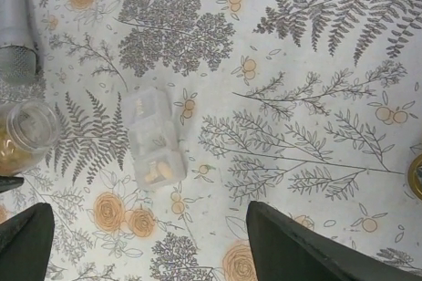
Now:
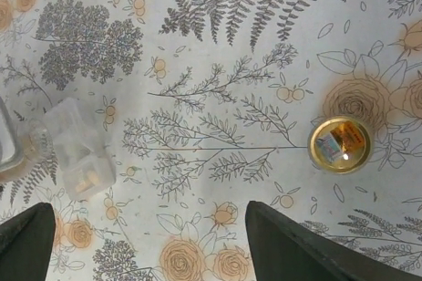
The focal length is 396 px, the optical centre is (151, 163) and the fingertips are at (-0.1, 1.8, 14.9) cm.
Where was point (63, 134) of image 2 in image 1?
[138, 122]
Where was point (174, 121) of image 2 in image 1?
[257, 125]
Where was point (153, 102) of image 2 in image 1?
[237, 103]
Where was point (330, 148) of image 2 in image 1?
out of view
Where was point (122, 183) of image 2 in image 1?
[193, 180]
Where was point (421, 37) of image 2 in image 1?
out of view
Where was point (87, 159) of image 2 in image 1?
[162, 151]
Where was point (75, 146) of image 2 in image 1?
[149, 136]
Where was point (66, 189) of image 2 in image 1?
[135, 177]
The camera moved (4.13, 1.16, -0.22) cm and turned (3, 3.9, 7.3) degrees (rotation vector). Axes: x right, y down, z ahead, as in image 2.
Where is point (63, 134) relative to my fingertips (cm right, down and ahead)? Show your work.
Same point in image 1: (138, 122)
Lens distortion: small
Corrected for the turn = (138, 122) rotated by (-3, -3.9, -7.3) degrees = (107, 146)
Disparity in x = 107 − 63 = 44 px
Pixels from centre = 107 − 151 = -44 px
Depth = (focal length × move right − pixels from centre × move ahead) ÷ disparity = (396 × 4.13 − (-44) × (-0.22)) ÷ 44 = (1635.48 − 9.68) ÷ 44 = 1625.8 ÷ 44 = 36.9 cm
Right of the camera = (x − centre x) × depth ÷ focal length = (63 − 151) × 36.9 ÷ 396 = -8.2 cm
Down from the camera = (y − centre y) × depth ÷ focal length = (134 − 163) × 36.9 ÷ 396 = -2.7 cm
From the fingertips = (right, down, depth) − fingertips = (-8.2, -2.7, 36.9) − (-0.1, 1.8, 14.9) = (-8.1, -4.5, 22.0) cm
If I closed now, would that point be between the fingertips? no
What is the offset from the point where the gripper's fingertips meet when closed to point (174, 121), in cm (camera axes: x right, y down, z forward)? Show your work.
Same point in image 1: (257, 125)
Lens distortion: small
Corrected for the turn = (257, 125) rotated by (-3, -3.9, -7.3) degrees = (224, 135)
Disparity in x = 224 − 174 = 50 px
Pixels from centre = 224 − 151 = 73 px
Depth = (focal length × move right − pixels from centre × move ahead) ÷ disparity = (396 × 4.13 − 73 × (-0.22)) ÷ 50 = (1635.48 − (-16.06)) ÷ 50 = 1651.54 ÷ 50 = 33.0 cm
Right of the camera = (x − centre x) × depth ÷ focal length = (174 − 151) × 33.0 ÷ 396 = 1.9 cm
Down from the camera = (y − centre y) × depth ÷ focal length = (121 − 163) × 33.0 ÷ 396 = -3.5 cm
From the fingertips = (right, down, depth) − fingertips = (1.9, -3.5, 33.0) − (-0.1, 1.8, 14.9) = (2.0, -5.3, 18.1) cm
If I closed now, would that point be between the fingertips? no
